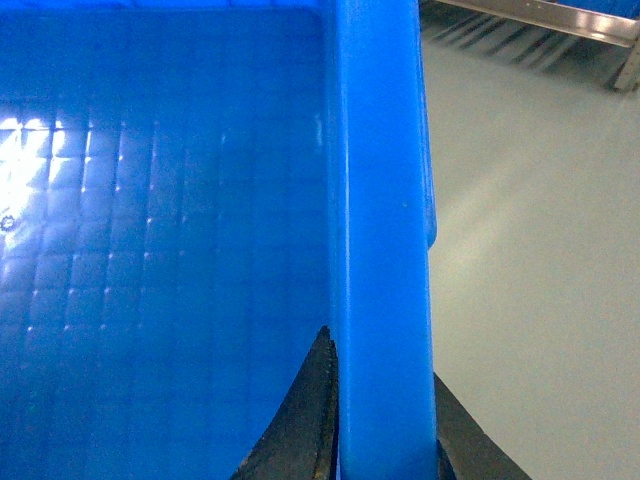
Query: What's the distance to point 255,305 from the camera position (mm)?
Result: 223 mm
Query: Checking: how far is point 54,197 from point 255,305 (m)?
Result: 0.140 m
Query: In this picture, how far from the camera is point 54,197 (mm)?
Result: 240 mm
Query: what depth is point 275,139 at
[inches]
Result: 9.6 in
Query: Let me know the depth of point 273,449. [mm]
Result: 63 mm
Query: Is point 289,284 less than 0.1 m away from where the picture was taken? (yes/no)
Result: No
